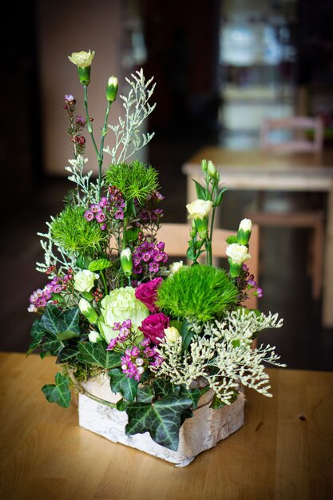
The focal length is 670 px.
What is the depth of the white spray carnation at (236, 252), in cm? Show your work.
Endpoints: (225, 254), (249, 254)
Real span ~ 3.5 cm
Span in the image = 249 - 225 = 24 px
Depth = focal length * real span / span in the image = 670 * 3.5 / 24 = 97.7 cm
